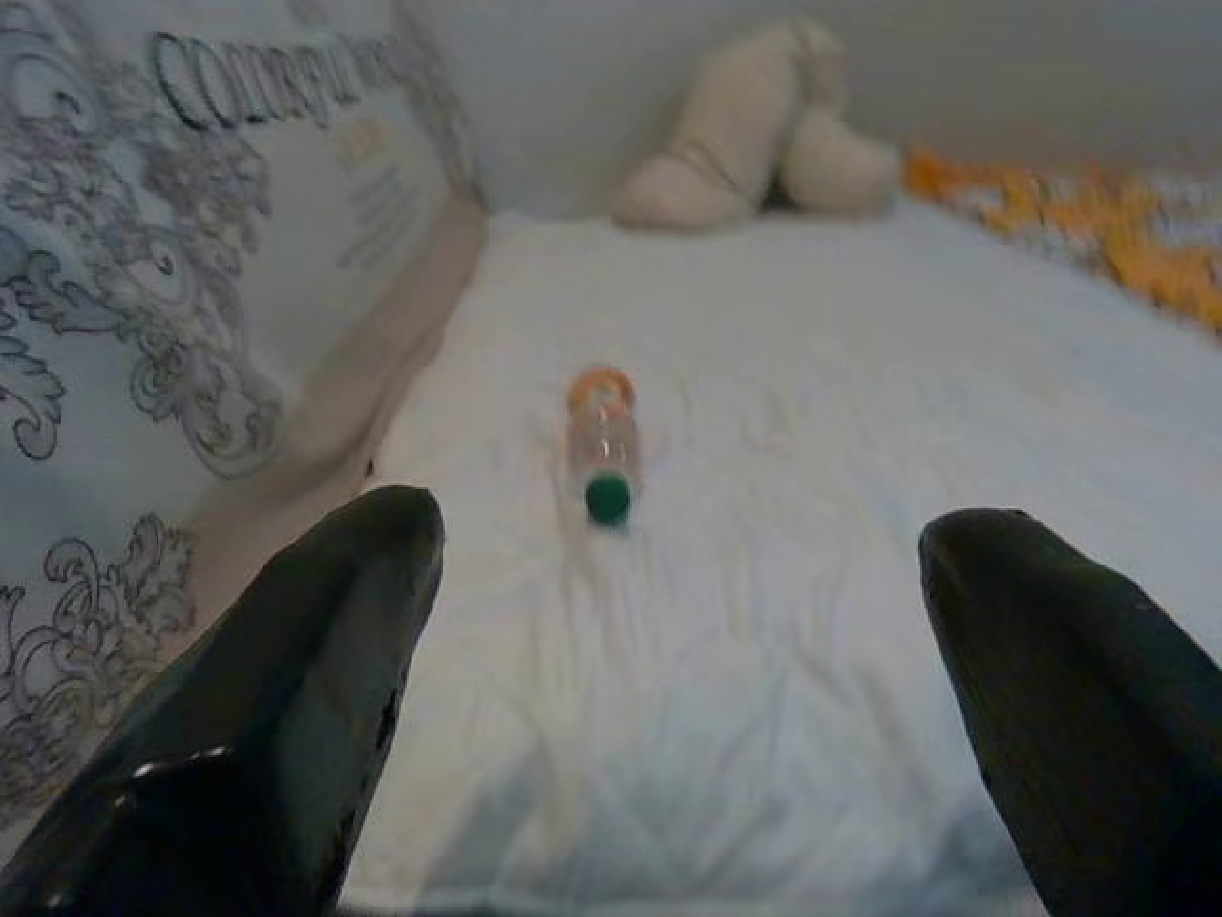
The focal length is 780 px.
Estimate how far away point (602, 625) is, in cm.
44.3
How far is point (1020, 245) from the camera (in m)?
1.037
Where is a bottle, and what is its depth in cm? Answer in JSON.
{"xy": [604, 440], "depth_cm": 56.4}
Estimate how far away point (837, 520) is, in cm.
51.9
